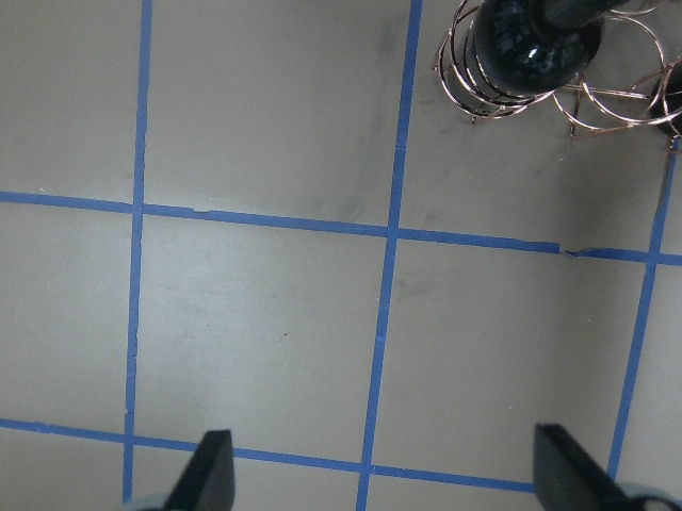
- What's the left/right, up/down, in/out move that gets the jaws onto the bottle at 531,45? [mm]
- 90 millimetres right, 163 millimetres up and 123 millimetres forward
